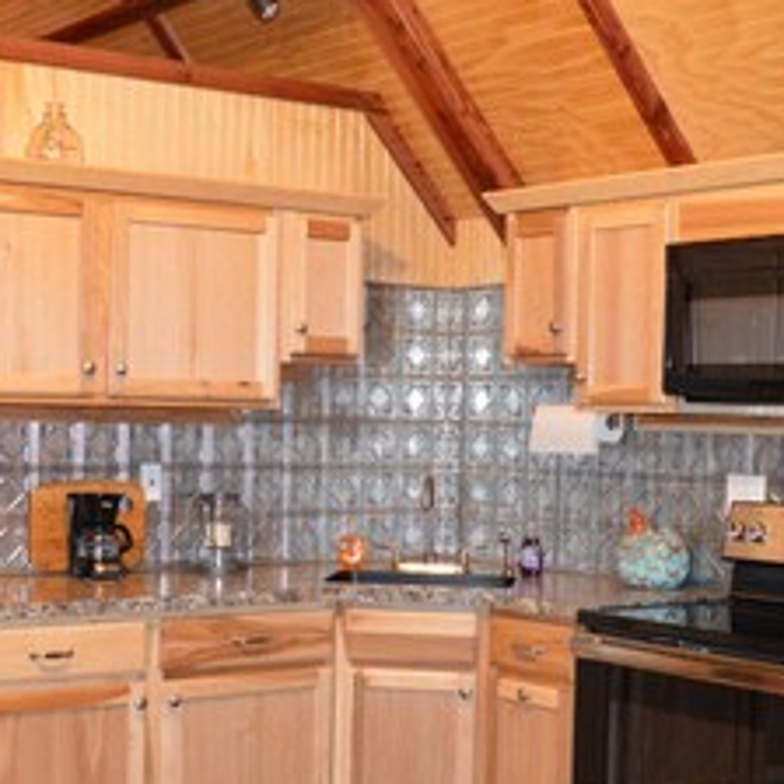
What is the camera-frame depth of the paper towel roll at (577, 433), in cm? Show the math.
Edges: (529, 428), (625, 433)
Real size across the view ~ 29.6 cm
Apparent size = sqrt((625 - 529)**2 + (433 - 428)**2) = 96 px
Focal length ~ 1680 px
Distance from the camera = focal length * real size / apparent size = 1680 * 29.6 / 96 = 518.0 cm
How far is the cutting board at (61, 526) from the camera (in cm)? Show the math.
Edges: (26, 528), (148, 528)
Real size across the view ~ 35.5 cm
Apparent size = 148 - 26 = 122 px
Distance from the camera = focal length * real size / apparent size = 1680 * 35.5 / 122 = 488.9 cm
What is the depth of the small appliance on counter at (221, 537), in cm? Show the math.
Edges: (219, 491), (222, 574)
Real size across the view ~ 25.8 cm
Apparent size = sqrt((222 - 219)**2 + (574 - 491)**2) = 83 px
Distance from the camera = focal length * real size / apparent size = 1680 * 25.8 / 83 = 522.2 cm
